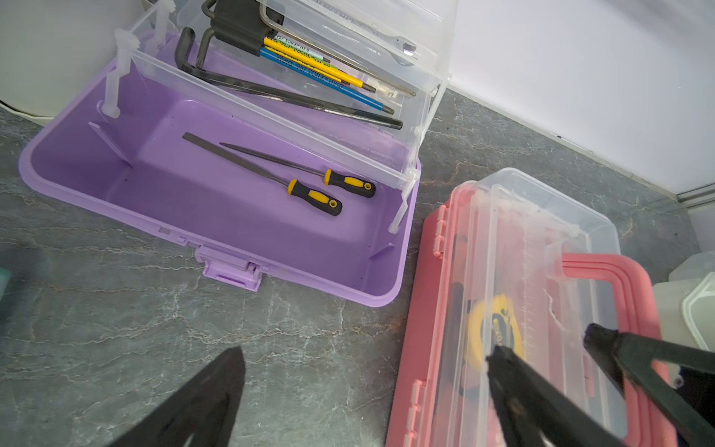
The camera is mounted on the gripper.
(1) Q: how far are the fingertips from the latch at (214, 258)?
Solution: 130 millimeters
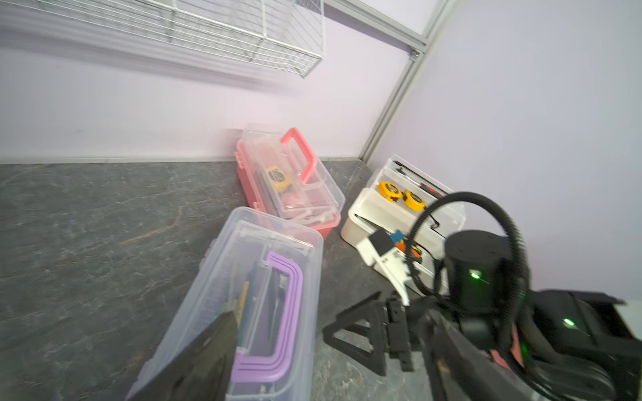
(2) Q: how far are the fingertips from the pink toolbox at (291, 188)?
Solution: 332 millimeters
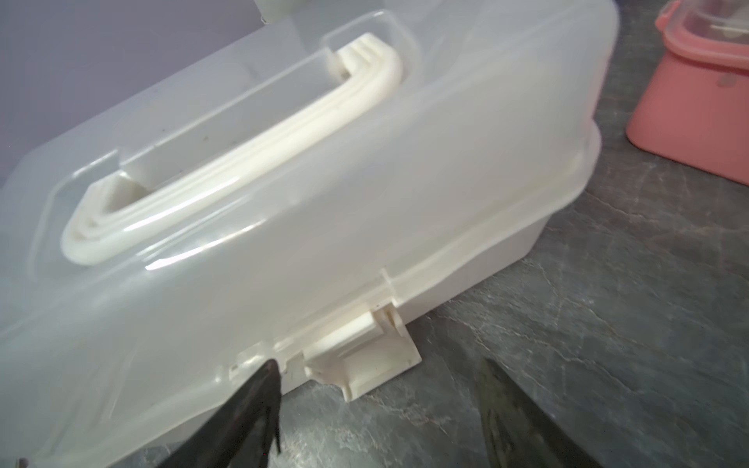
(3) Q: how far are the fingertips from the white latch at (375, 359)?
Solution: 64 millimeters
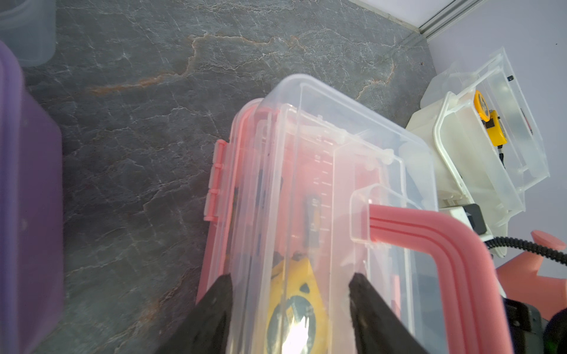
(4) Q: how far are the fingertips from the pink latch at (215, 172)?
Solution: 108 millimeters
